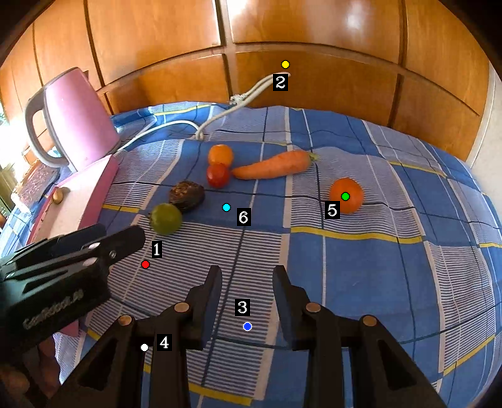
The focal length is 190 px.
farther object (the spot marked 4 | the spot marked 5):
the spot marked 5
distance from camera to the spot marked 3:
12.8 cm
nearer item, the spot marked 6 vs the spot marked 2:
the spot marked 6
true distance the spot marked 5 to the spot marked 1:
21.1 cm
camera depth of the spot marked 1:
16.7 cm
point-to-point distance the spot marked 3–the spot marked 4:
8.4 cm
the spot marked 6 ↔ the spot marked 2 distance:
33.1 cm
